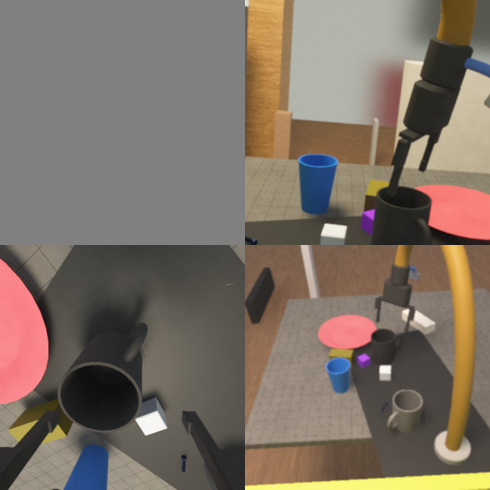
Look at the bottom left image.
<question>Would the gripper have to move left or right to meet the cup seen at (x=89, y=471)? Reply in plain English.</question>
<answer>Compared with the jaws, the cup seen at (x=89, y=471) is off to the left.</answer>
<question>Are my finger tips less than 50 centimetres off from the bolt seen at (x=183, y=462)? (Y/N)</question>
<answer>Y.</answer>
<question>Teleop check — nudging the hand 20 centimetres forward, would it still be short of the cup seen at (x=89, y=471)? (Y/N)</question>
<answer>N.</answer>
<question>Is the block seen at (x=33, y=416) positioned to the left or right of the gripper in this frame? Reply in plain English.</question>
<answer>The block seen at (x=33, y=416) lies to the gripper's left.</answer>
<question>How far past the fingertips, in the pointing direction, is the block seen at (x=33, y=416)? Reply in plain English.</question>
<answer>In the gripper's forward direction, the gap from the tips to the block seen at (x=33, y=416) measures 12 centimetres.</answer>
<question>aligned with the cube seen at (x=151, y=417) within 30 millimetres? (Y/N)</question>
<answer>N.</answer>
